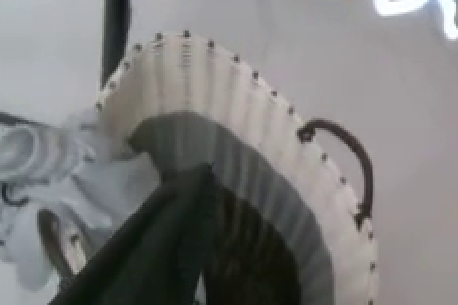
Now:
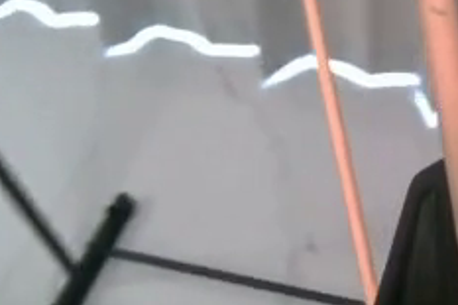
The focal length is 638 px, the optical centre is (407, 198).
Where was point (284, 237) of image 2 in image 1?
out of view
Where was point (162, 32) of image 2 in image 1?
out of view
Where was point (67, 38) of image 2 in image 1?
out of view
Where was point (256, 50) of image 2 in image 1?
out of view
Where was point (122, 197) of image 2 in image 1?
out of view
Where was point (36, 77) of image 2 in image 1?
out of view
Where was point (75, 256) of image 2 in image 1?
out of view
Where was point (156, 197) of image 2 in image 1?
out of view
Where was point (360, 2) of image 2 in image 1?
out of view
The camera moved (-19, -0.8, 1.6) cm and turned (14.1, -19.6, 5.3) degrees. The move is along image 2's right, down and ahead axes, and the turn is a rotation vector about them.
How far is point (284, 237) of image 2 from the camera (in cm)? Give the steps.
Same point in image 1: out of view, so can't triangulate
Depth ≈ 132.3 cm
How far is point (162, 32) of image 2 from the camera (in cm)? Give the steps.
Same point in image 1: out of view, so can't triangulate
Depth ≈ 164.6 cm
